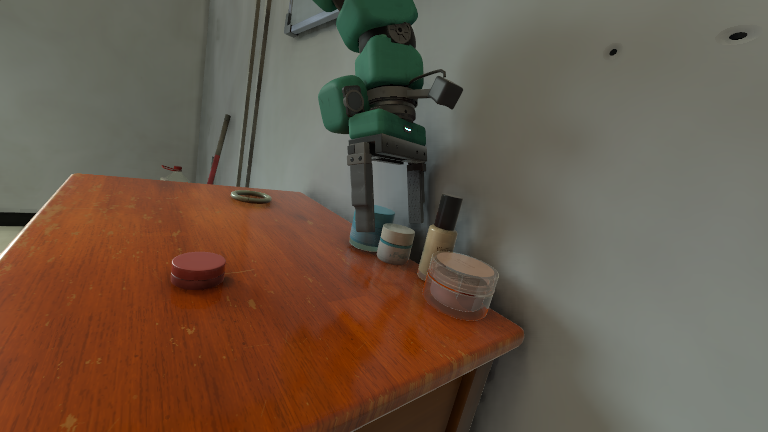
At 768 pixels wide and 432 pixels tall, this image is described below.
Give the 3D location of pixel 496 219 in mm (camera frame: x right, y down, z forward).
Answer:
(132, 4, 351)

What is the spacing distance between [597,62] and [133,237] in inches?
19.33

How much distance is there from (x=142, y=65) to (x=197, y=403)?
2496 millimetres

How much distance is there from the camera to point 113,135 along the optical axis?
1915 millimetres

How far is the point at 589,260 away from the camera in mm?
277

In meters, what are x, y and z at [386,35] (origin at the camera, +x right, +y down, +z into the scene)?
(0.003, -0.202, 0.334)

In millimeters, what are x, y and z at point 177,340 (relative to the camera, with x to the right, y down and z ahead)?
(-132, 79, 190)

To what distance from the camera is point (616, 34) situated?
266mm

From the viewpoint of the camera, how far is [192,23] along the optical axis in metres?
1.98

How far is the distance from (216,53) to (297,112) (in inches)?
54.49

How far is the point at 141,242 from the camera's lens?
0.31 m

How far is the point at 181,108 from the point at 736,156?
260.0 centimetres

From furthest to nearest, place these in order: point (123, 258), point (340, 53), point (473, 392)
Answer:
point (340, 53) → point (473, 392) → point (123, 258)

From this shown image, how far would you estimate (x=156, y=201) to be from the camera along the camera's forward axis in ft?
1.44

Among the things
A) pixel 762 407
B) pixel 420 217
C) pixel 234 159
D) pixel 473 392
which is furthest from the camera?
pixel 234 159

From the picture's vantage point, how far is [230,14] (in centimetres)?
149.5

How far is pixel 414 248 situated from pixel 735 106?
0.34 metres

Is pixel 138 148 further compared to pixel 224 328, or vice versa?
pixel 138 148

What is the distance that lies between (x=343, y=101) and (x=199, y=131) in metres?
2.32

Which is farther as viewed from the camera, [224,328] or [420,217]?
[420,217]

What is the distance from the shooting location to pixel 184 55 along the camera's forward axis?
6.579 feet

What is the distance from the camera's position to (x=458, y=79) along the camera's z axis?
1.309 ft

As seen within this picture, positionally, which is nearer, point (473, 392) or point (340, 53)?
point (473, 392)
